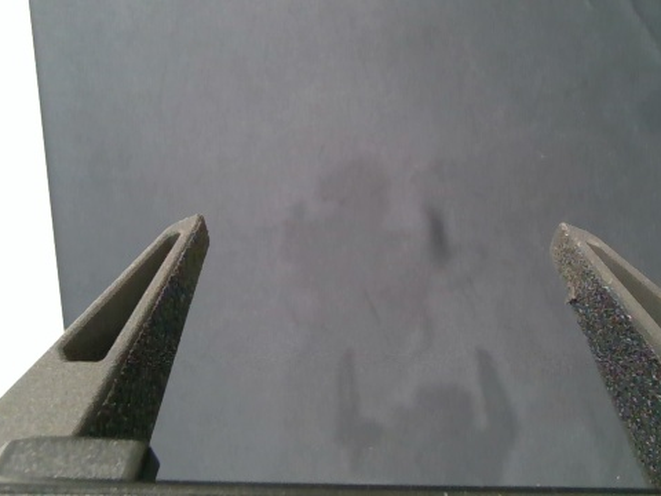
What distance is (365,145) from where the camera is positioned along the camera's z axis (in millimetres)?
410

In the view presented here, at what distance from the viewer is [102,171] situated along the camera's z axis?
18.00 inches

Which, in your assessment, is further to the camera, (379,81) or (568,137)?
(379,81)

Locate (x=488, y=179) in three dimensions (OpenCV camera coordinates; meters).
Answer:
(0.135, -0.058, 0.378)

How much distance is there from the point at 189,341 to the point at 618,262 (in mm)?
354

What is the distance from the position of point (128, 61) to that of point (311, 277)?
0.326 m

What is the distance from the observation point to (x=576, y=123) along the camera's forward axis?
0.376 metres

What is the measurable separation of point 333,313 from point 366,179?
0.122m

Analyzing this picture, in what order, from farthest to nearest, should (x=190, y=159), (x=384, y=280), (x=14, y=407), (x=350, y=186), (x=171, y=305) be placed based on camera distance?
(x=190, y=159), (x=350, y=186), (x=384, y=280), (x=171, y=305), (x=14, y=407)

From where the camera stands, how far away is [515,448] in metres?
0.320

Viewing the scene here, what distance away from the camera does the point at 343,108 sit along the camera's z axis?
16.72 inches

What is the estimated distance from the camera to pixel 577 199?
359 mm

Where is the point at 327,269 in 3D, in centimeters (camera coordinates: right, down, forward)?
(-0.3, 1.8, 38.4)

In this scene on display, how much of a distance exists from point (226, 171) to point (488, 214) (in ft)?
0.797

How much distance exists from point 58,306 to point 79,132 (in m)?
0.185

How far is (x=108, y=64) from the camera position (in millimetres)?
496

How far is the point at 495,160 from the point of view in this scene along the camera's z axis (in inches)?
15.01

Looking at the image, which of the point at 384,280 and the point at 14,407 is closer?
the point at 14,407

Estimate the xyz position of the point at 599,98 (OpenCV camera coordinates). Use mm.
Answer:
(234, -130, 378)

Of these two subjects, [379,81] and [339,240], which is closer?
[339,240]

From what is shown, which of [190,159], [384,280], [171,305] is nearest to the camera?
[171,305]

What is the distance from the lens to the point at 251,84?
17.81 inches

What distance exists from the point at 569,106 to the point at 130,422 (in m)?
0.418
